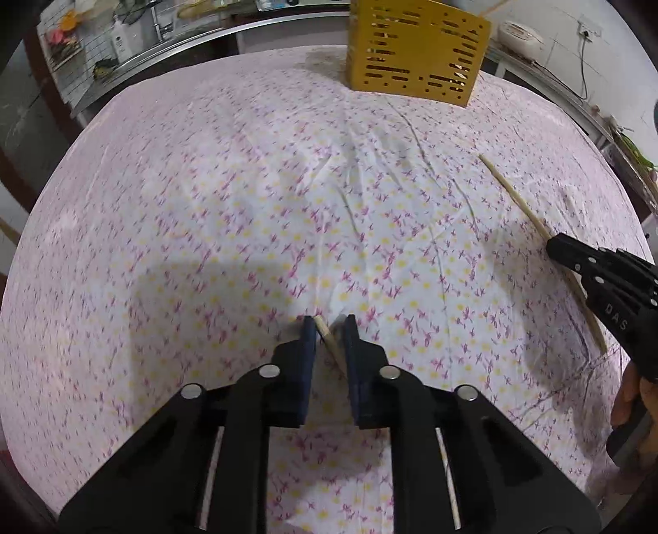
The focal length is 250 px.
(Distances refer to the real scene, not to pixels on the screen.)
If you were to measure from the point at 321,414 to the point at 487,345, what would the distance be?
0.098 meters

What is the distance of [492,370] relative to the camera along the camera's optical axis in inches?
4.40

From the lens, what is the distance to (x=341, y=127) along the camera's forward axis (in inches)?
7.76

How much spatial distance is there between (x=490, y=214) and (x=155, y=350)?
240 mm

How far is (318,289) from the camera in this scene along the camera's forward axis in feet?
0.437

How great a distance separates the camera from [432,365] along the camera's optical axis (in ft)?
0.378

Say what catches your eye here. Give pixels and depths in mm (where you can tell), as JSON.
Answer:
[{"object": "steel counter", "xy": [172, 37]}, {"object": "crumpled white cloth", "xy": [246, 197], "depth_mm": 160}, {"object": "slotted yellow plastic caddy", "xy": [415, 49]}]

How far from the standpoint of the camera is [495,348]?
118 mm

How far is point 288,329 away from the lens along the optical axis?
0.123 meters

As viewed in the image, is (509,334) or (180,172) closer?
(509,334)

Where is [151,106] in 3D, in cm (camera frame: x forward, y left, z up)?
(23.5, 24.3, 21.4)

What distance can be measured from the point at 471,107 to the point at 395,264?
27.1cm

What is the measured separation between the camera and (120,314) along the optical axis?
11.8 centimetres

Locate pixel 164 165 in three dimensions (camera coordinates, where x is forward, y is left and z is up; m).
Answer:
(0.175, 0.141, 0.083)

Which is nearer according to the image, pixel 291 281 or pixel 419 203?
pixel 291 281

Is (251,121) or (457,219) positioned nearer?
(457,219)

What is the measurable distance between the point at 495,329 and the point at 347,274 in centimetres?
9.5

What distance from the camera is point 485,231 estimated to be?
15.3 cm
